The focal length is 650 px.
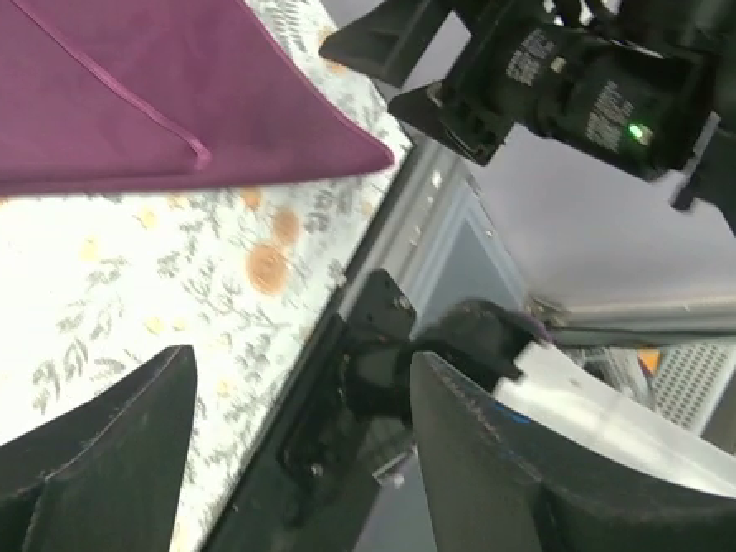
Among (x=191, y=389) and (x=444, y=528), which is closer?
(x=444, y=528)

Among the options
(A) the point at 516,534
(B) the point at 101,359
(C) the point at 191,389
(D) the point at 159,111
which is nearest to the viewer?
(A) the point at 516,534

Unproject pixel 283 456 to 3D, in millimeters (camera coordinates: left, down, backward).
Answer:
(62, 132, -467)

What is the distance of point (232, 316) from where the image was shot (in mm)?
450

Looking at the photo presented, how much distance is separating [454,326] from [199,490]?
0.661 feet

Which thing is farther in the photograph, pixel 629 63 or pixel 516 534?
pixel 629 63

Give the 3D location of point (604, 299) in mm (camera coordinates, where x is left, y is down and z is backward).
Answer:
(-275, 28, -785)

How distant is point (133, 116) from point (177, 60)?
0.063 m

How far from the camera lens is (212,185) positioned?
0.445 m

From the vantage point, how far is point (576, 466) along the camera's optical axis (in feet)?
0.271

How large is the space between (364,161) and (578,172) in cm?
23.8

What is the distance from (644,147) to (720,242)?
1.327 feet

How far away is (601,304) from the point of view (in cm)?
78.8

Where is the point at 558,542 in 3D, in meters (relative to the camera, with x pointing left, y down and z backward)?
(-0.018, 0.026, -0.065)

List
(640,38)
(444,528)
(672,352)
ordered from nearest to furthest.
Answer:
(444,528) → (640,38) → (672,352)

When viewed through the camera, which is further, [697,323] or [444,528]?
[697,323]

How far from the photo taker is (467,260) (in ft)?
2.320

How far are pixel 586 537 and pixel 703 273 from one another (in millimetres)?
723

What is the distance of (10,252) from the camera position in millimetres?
335

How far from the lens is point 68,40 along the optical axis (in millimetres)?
372

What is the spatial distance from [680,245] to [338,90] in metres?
0.387

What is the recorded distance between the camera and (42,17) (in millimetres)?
362

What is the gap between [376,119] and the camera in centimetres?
60.6
